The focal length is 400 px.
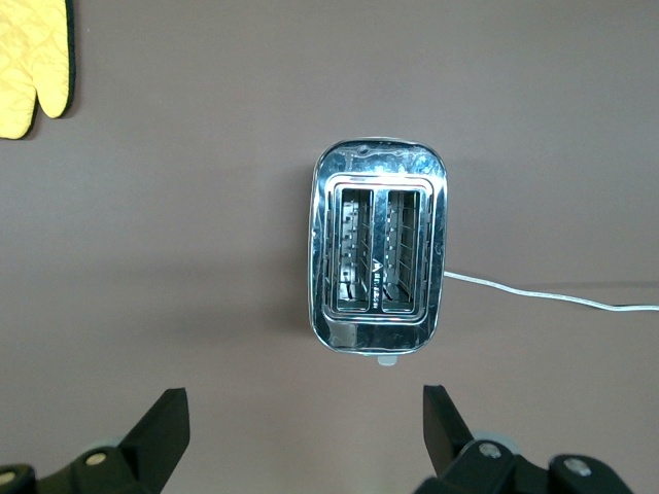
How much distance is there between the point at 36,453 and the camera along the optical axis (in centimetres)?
67.0

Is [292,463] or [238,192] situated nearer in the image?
[238,192]

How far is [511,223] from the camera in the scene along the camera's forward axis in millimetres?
628

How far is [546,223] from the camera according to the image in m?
0.628

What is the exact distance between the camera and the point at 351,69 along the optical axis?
0.600m

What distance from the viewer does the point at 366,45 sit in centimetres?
59.6

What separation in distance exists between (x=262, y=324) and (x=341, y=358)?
14.1 cm

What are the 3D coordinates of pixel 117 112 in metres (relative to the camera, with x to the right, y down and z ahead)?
(-0.327, -0.208, 0.604)

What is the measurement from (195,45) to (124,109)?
0.478 ft

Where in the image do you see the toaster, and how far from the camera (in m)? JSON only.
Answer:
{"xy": [380, 258], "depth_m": 0.456}

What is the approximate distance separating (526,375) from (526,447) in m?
0.130

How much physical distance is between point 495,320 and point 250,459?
1.552 feet

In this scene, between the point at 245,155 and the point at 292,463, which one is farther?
the point at 292,463

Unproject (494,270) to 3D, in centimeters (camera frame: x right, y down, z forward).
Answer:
(26.1, 3.4, 63.7)

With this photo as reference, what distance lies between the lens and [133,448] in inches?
4.50

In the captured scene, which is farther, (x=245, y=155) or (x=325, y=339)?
(x=245, y=155)

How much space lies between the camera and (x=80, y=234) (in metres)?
0.622

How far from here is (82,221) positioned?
62.0 centimetres
